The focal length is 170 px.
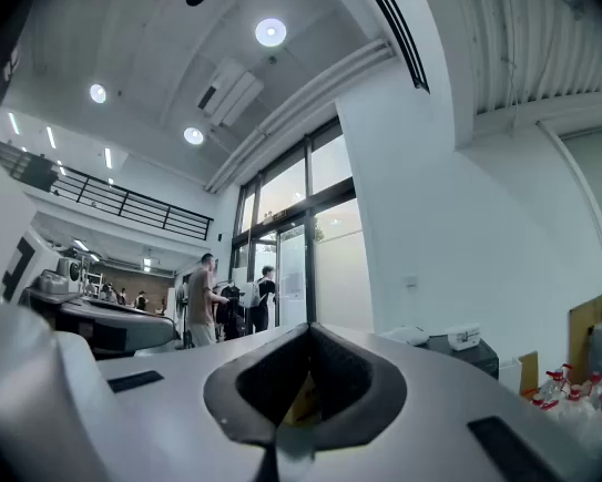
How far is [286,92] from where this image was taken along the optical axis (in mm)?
3047

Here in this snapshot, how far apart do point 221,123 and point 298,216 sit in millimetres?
3516

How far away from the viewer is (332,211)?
245.6cm

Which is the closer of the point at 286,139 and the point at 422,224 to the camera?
the point at 422,224

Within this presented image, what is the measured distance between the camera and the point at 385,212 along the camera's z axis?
157.1 cm

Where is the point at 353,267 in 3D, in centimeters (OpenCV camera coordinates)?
(64.5, 33.1, 200.4)

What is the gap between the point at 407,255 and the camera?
1337mm

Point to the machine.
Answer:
[465, 355]

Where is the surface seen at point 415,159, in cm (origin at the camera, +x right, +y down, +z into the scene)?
(119.0, -87.3, 144.2)

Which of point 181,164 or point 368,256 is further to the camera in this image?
point 181,164

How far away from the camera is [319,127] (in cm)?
315.4

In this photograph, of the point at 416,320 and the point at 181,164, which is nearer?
the point at 416,320

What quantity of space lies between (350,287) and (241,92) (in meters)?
4.356

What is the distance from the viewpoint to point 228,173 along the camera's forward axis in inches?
179.84

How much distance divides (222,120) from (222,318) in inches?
176.39

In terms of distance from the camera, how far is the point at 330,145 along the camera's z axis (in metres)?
2.809

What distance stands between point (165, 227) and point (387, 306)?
5383mm

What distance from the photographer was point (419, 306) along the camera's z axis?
1.163 m
